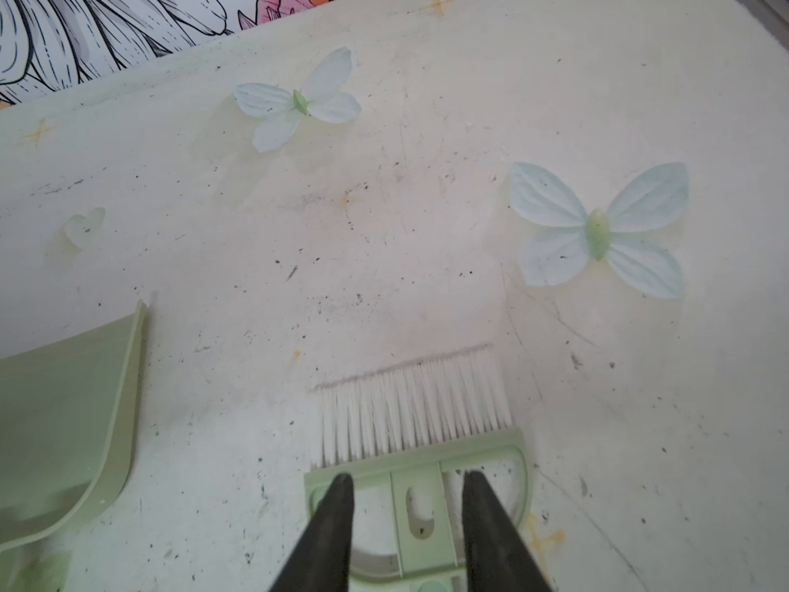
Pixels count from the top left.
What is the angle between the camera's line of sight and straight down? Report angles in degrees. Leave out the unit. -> 24
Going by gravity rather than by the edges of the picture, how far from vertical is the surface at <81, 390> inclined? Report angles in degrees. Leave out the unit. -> 90
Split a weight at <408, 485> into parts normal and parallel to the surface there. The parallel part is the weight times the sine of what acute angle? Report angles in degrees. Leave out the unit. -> 1
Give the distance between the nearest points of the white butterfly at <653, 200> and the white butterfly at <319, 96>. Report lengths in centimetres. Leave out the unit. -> 12.9
